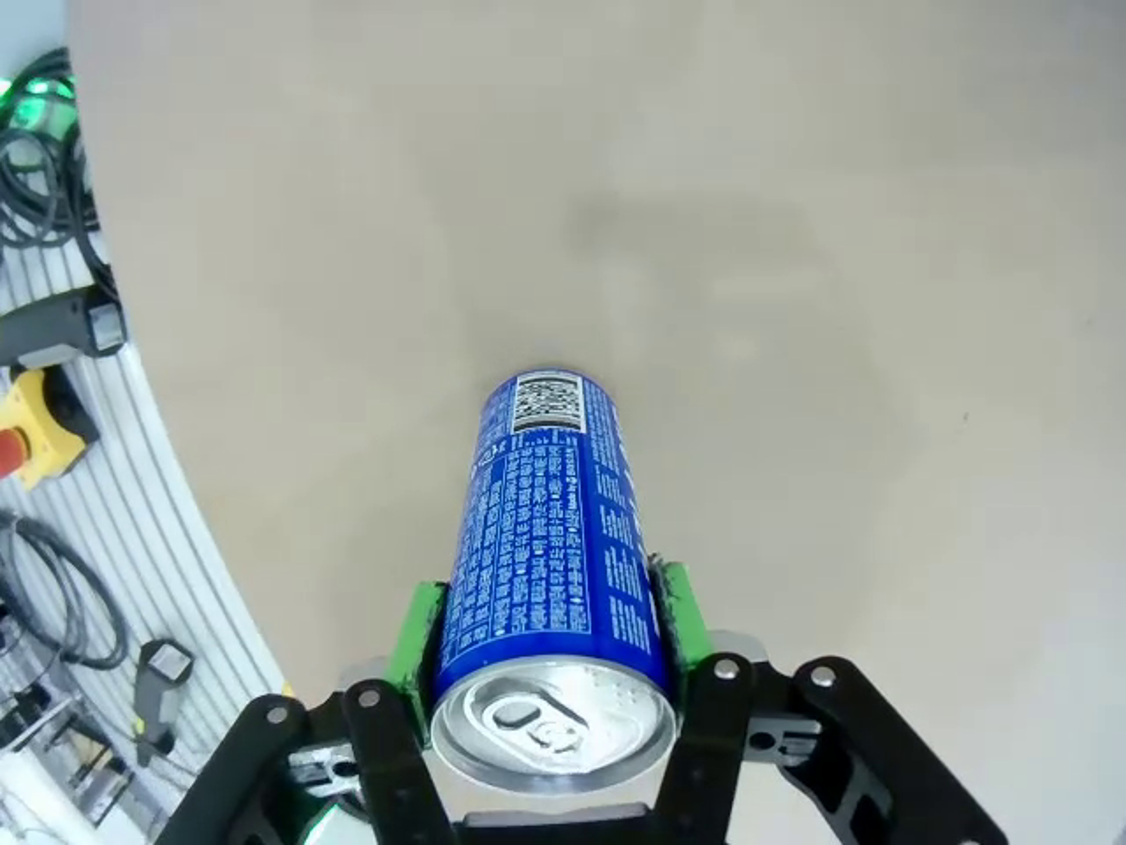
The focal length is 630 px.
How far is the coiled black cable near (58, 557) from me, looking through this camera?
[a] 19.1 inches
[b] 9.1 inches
a
